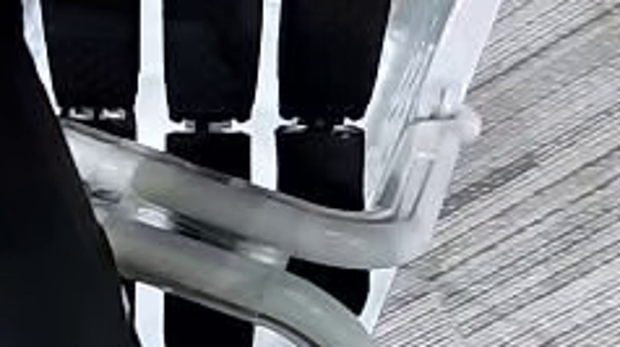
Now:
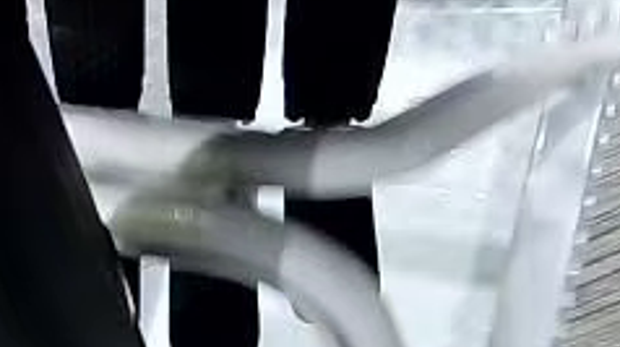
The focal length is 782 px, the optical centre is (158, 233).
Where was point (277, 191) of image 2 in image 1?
moved
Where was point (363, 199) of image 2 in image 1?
moved
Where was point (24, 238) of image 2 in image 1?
on the gripper
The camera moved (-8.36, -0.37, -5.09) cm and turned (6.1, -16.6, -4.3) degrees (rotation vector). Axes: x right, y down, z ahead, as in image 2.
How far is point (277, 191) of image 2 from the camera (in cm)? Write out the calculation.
Same point in image 1: it moved, so can't triangulate
Estimated depth ≈ 11.6 cm
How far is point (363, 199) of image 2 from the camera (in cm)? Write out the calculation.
Same point in image 1: it moved, so can't triangulate
Estimated depth ≈ 12.4 cm
